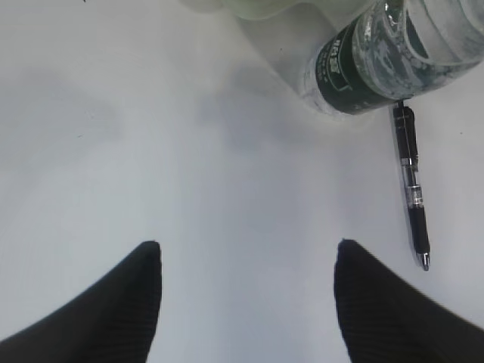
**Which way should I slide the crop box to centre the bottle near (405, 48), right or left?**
right

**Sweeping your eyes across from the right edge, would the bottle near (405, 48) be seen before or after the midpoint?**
before

